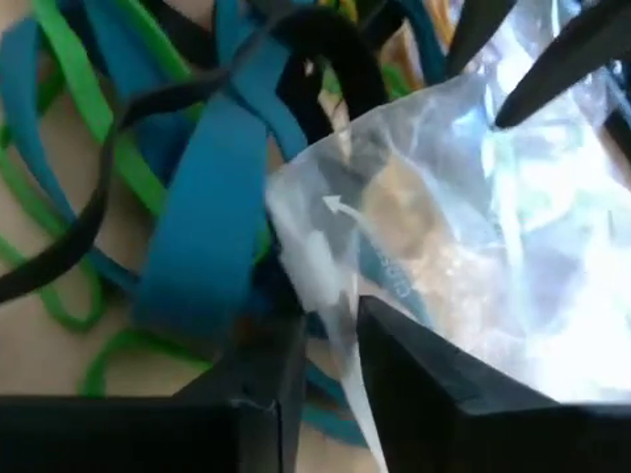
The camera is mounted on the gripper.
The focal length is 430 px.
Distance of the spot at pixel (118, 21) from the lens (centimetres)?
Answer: Around 10.2 centimetres
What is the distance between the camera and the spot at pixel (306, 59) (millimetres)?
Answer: Around 129 millimetres
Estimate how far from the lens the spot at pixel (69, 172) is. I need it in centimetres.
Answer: Around 9.1 centimetres
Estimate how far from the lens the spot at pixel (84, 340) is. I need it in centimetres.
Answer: Around 8.4 centimetres
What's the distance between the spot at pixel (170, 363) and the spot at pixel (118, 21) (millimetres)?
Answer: Around 84 millimetres
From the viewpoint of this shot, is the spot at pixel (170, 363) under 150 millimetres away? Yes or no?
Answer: Yes
